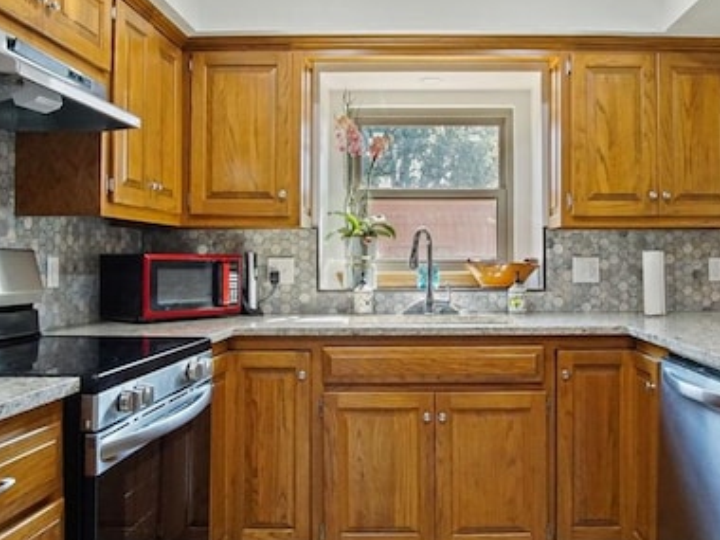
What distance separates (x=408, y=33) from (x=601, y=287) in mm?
1431

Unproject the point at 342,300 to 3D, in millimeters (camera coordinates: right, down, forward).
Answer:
(-75, 141, 2943)

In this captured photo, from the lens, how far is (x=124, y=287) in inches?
100

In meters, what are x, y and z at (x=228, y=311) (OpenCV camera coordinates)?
(-0.55, 0.18, 2.76)

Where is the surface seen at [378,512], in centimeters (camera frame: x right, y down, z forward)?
(7, 90, 233)

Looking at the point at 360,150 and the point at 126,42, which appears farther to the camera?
the point at 360,150

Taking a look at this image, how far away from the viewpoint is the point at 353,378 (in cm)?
234

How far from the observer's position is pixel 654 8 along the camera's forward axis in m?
2.48

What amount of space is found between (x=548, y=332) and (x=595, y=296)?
700 millimetres

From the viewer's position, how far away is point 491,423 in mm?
2292

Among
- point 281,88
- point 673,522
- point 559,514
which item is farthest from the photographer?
point 281,88

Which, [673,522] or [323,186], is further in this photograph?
[323,186]

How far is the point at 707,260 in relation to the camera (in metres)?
2.75

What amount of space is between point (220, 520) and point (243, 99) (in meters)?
1.68

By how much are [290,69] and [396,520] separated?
6.15 feet

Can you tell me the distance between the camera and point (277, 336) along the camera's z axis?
7.79ft

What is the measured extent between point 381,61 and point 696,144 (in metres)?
1.45

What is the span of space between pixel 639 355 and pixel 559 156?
2.99 feet

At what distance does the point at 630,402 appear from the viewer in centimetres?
222

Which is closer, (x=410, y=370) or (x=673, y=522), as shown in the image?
(x=673, y=522)

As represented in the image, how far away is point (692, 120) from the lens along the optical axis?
8.32ft

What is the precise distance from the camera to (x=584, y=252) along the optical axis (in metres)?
2.83

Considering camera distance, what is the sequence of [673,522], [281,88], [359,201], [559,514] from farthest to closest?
1. [359,201]
2. [281,88]
3. [559,514]
4. [673,522]
